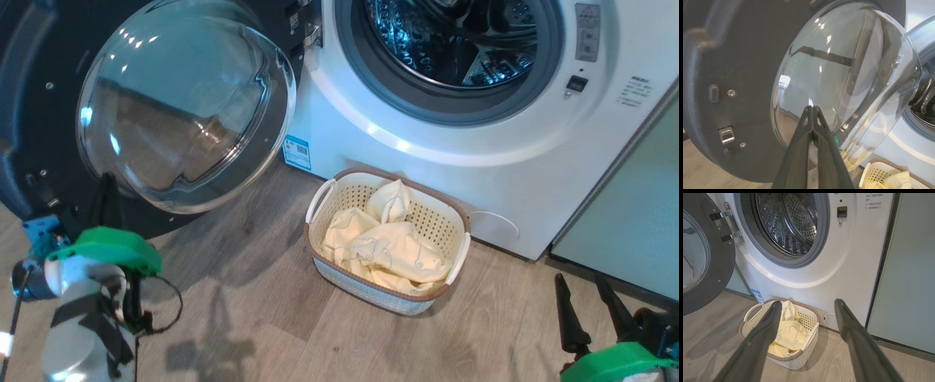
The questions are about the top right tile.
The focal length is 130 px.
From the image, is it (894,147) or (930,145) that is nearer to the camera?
(930,145)

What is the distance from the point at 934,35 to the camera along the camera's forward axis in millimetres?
295

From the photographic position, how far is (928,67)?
33.6 cm

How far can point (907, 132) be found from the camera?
1.413 feet

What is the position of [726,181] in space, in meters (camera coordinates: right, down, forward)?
(-0.340, 0.357, 0.524)

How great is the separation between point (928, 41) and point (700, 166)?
0.943 meters

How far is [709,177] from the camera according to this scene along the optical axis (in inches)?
20.77

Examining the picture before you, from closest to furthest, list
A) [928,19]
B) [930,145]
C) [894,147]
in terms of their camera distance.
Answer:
1. [928,19]
2. [930,145]
3. [894,147]

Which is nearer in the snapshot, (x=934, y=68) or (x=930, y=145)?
(x=934, y=68)

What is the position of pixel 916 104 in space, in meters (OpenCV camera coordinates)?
(0.346, 0.034, 0.395)

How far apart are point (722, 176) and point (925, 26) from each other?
87.2 centimetres

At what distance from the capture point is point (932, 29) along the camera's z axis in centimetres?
29.2

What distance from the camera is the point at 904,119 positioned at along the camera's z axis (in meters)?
0.424

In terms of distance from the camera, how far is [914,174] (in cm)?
45.0

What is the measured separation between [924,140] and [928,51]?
0.290 metres

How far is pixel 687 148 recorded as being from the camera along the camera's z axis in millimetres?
618

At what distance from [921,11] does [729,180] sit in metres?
0.862

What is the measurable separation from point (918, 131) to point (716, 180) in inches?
31.04

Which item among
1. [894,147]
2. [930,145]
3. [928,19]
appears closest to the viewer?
[928,19]

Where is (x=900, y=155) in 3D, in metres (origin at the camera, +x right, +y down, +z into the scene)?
(0.342, 0.228, 0.465)

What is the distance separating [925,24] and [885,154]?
462 mm

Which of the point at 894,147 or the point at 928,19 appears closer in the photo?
the point at 928,19

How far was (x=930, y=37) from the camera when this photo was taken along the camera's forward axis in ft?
0.988
